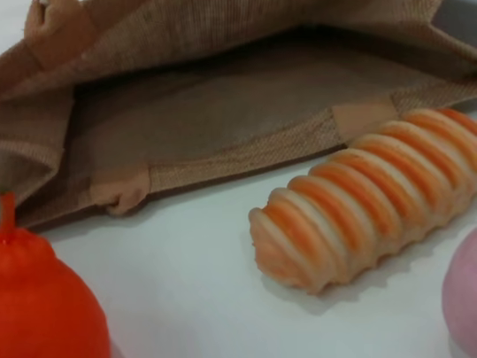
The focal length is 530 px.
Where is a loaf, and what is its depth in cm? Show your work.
Location: (362, 214)
Edge pixels: (340, 151), (401, 248)
Apparent size = √((401 − 340)² + (248 − 151)²) = 115 px
Real size ≈ 5.7 cm
Depth = focal length × real size / apparent size = 530 × 5.7 / 115 = 26.3 cm
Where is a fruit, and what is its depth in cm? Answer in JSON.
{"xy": [3, 329], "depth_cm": 18.8}
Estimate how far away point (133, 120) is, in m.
0.396
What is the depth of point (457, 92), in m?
0.349
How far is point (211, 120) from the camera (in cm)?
37.6
